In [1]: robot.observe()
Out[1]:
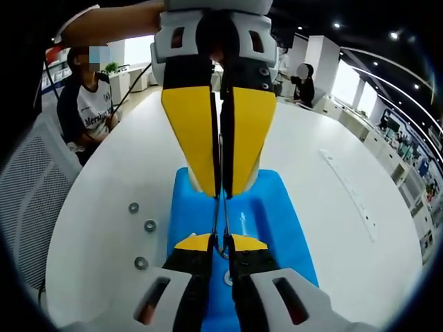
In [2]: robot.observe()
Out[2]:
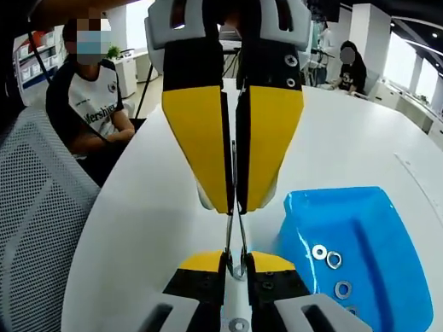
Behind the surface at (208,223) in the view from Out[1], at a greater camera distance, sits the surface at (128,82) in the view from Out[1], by 2.315 m.
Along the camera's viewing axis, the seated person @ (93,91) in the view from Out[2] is 0.540 m out.
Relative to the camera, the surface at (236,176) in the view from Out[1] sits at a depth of 0.061 m.
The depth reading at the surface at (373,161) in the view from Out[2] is 0.253 m.
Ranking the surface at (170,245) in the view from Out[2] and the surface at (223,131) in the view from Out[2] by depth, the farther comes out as the surface at (170,245) in the view from Out[2].
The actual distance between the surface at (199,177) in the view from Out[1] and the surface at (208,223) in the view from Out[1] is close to 0.124 m.
